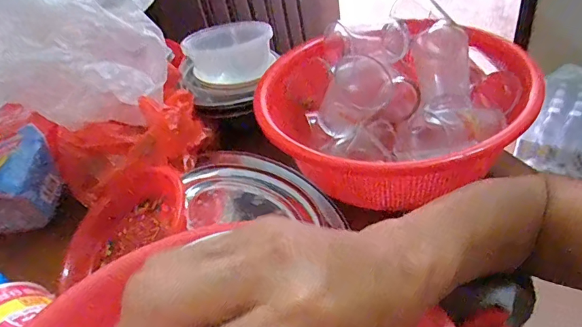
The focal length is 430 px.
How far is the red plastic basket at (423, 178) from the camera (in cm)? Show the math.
Opposite edges: (254, 116), (545, 94)
True size ≈ 31.9 cm
Apparent size = √((545 - 254)² + (116 - 94)²) = 292 px
Depth = focal length × true size / apparent size = 430 × 31.9 / 292 = 47.0 cm
